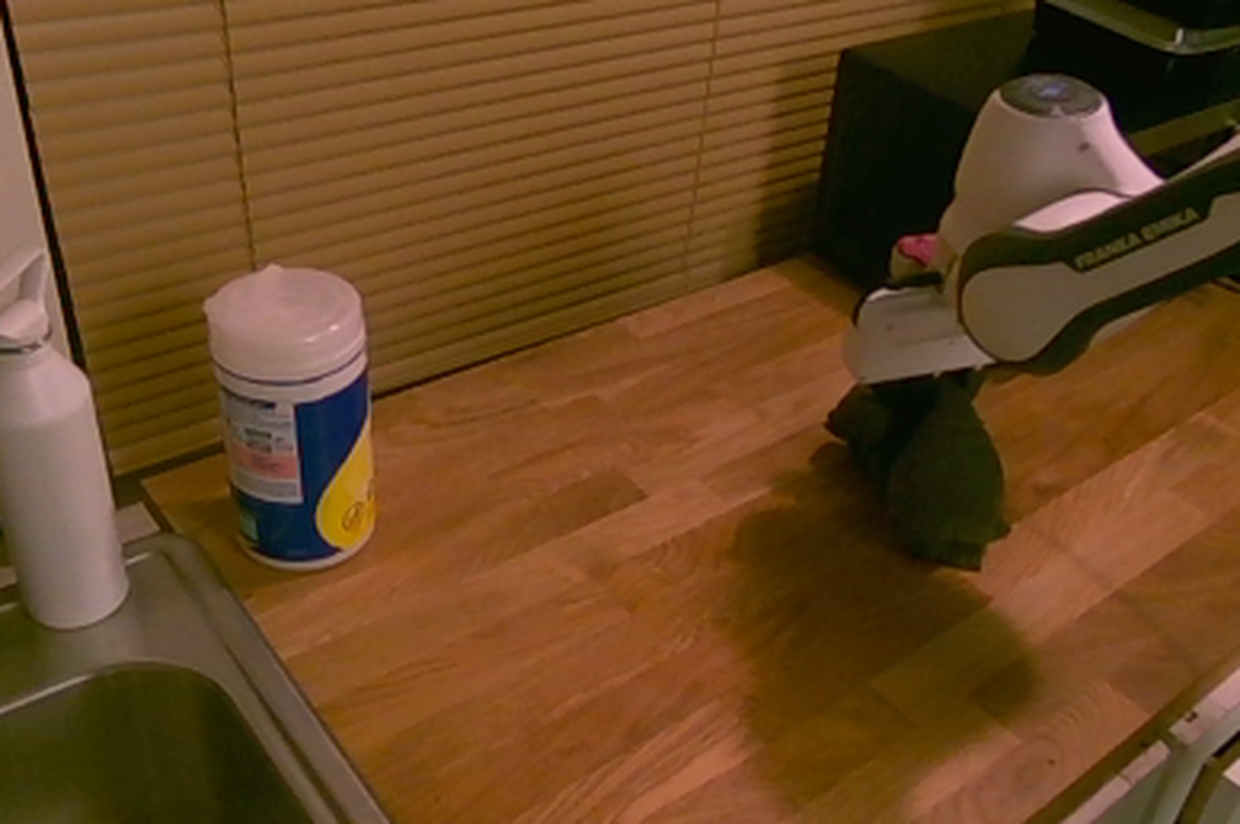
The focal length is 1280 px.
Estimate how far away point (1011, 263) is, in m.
0.791
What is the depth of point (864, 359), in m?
0.986
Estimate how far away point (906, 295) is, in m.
0.964
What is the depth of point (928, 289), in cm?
96.2
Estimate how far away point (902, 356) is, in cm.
99.2
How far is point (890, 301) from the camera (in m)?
0.963
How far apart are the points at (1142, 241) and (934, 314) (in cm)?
25.6
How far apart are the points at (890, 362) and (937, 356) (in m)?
0.041
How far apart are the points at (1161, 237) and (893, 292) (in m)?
0.263
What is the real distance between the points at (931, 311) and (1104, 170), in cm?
17.5
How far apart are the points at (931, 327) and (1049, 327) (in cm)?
19.5
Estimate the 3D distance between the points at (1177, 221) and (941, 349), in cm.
31.1
